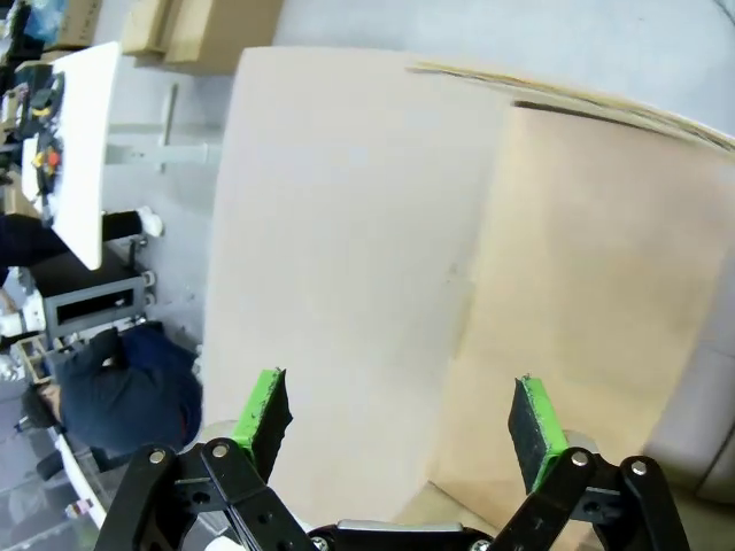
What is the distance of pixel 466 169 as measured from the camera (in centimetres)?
31.6

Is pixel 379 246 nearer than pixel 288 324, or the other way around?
pixel 379 246

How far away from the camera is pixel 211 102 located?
1.873 m

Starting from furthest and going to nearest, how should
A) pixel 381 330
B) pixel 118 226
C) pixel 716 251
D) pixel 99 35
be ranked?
1. pixel 99 35
2. pixel 118 226
3. pixel 381 330
4. pixel 716 251

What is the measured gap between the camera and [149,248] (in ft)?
7.808

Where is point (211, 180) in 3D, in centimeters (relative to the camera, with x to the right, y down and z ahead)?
(-77.4, -49.9, 192.4)

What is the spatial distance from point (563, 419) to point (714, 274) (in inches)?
4.44

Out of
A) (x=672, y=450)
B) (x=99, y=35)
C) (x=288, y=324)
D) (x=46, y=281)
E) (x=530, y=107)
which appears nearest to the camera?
(x=530, y=107)

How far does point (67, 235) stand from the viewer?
105.0 cm

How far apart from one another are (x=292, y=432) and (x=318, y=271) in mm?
212

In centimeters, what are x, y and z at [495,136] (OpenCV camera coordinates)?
(9.8, -11.2, 29.7)

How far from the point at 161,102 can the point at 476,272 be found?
2550mm

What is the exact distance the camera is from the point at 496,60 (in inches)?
40.59

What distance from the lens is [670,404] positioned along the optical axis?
0.252m

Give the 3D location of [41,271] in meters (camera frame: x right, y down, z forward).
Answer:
(-1.867, -0.058, 1.864)

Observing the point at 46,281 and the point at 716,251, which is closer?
the point at 716,251

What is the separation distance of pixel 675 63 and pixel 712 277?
1025mm

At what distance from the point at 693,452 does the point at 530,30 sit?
3.671ft

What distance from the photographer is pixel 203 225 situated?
2014mm

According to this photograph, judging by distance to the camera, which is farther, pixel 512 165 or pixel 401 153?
pixel 401 153

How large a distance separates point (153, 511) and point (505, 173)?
20.7 cm

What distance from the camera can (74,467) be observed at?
6.472 feet

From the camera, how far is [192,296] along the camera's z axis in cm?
218.6
